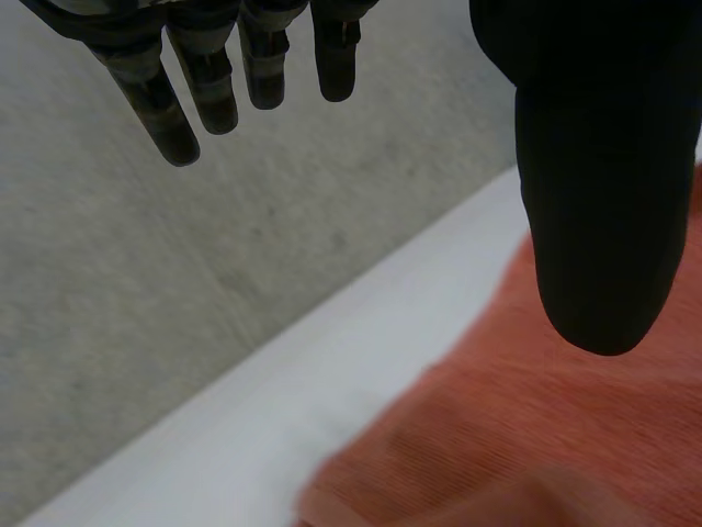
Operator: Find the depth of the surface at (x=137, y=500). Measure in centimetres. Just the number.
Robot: 39.5
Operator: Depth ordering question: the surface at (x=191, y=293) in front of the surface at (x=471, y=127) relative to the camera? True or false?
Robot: True.
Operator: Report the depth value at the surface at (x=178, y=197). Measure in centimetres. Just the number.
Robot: 61.5
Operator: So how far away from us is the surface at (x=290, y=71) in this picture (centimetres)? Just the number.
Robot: 70.6
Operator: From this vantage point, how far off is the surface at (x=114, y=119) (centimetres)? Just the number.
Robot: 58.4
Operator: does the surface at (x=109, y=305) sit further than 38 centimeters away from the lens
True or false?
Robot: True.
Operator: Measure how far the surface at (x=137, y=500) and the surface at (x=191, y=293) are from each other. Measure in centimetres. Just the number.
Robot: 28.4
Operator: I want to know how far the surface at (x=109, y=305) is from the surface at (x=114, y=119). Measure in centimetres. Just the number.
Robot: 25.4
